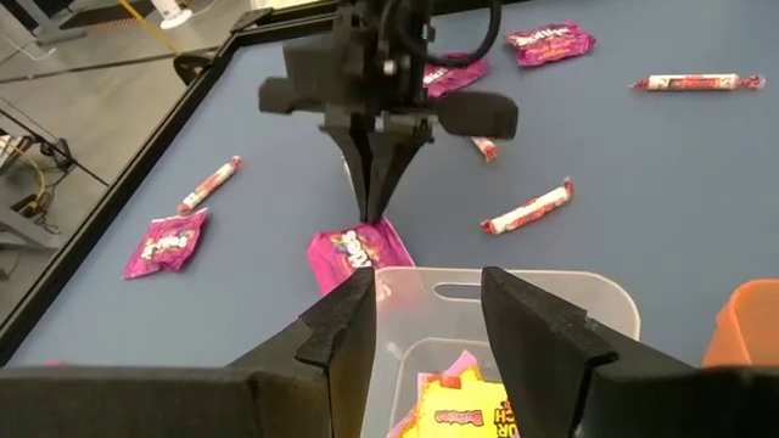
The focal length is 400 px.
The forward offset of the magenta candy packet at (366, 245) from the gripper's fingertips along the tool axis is 19 cm.
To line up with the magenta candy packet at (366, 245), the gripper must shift left.
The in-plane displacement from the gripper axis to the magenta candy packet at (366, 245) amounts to 3 cm left and 7 cm down.
